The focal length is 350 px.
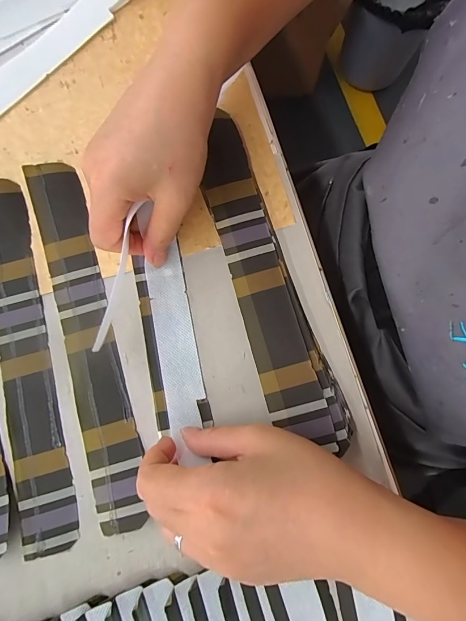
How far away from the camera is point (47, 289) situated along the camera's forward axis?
25.0 cm

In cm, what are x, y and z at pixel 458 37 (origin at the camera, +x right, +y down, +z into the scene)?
(11.3, -13.7, 17.3)

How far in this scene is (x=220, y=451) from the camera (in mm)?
199

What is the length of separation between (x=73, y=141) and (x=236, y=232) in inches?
5.94

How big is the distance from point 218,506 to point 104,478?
105 millimetres

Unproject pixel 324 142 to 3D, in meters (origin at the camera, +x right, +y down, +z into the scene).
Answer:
(0.302, -0.554, 1.142)

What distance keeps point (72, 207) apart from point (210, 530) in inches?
9.10

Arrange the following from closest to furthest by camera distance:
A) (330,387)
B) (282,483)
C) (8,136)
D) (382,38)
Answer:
(282,483)
(330,387)
(8,136)
(382,38)

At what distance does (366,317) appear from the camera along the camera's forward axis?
30.8cm

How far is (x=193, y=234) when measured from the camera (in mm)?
256

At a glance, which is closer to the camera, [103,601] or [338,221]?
[103,601]

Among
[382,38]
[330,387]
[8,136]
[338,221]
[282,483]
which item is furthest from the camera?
[382,38]

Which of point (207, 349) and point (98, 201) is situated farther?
point (207, 349)

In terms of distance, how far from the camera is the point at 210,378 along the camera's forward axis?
23.9 centimetres

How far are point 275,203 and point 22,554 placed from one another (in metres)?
0.287

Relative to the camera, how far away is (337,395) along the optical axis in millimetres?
225

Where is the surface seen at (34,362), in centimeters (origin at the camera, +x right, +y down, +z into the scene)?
(-13.8, 3.6, 24.1)

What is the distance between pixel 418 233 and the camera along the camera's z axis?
19.5cm

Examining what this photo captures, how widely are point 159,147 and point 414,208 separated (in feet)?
0.479

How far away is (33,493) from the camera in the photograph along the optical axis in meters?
0.225

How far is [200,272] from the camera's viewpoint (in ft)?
0.827

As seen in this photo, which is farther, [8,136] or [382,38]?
[382,38]

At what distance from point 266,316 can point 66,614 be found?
214 mm
